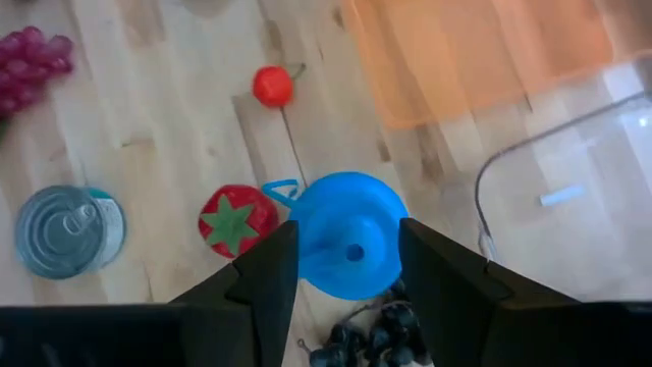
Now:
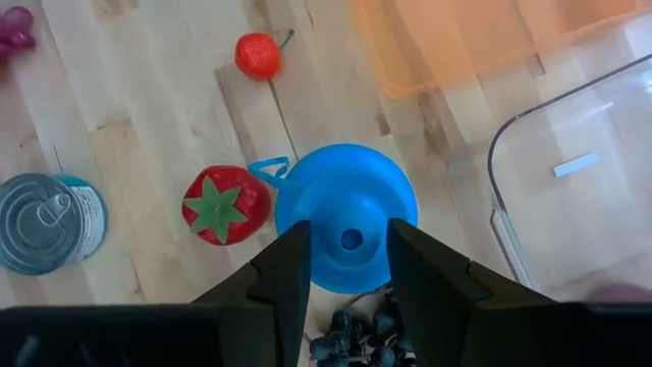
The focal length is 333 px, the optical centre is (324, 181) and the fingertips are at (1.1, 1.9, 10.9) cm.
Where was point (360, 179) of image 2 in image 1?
[362, 205]
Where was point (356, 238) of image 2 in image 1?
[359, 251]
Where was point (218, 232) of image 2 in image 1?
[230, 246]
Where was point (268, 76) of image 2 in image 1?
[281, 105]
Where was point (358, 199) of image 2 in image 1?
[360, 221]
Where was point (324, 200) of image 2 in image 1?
[331, 221]
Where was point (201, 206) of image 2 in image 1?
[216, 221]
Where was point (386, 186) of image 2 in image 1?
[385, 211]
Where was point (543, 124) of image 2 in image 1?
[530, 157]
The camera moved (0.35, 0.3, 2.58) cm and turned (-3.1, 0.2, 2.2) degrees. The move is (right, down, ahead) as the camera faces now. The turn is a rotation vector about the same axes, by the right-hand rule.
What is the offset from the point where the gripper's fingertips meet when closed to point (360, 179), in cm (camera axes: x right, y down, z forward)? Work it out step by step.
Match in image 1: (362, 205)
Lens distortion: small
Without the rotation = (362, 205) rotated by (3.1, -0.2, -2.2) degrees = (361, 185)
Parallax in y = 185 - 179 = 6 px, too small to triangulate
Estimated depth: about 11.4 cm
Right of the camera = (x - centre x) * depth / focal length = (360 - 324) * 11.4 / 333 = 1.2 cm
Down from the camera = (y - centre y) * depth / focal length = (179 - 181) * 11.4 / 333 = -0.1 cm
From the fingertips = (right, down, depth) - fingertips = (1.2, -0.1, 11.4) - (1.1, 1.9, 10.9) = (0.1, -2.0, 0.5) cm
Between the fingers? maybe
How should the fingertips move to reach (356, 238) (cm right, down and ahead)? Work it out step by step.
Match in image 1: (359, 251)
Lens distortion: small
Without the rotation = (359, 251) rotated by (3.1, -0.2, -2.2) degrees = (360, 231)
Parallax in y = 231 - 238 = -7 px, too small to triangulate
Estimated depth: about 10.9 cm
Right of the camera = (x - centre x) * depth / focal length = (356 - 324) * 10.9 / 333 = 1.0 cm
Down from the camera = (y - centre y) * depth / focal length = (238 - 181) * 10.9 / 333 = 1.9 cm
From the fingertips = (right, down, depth) - fingertips = (1.0, 1.9, 10.9) - (1.1, 1.9, 10.9) = (-0.1, 0.0, 0.0) cm
Between the fingers? yes
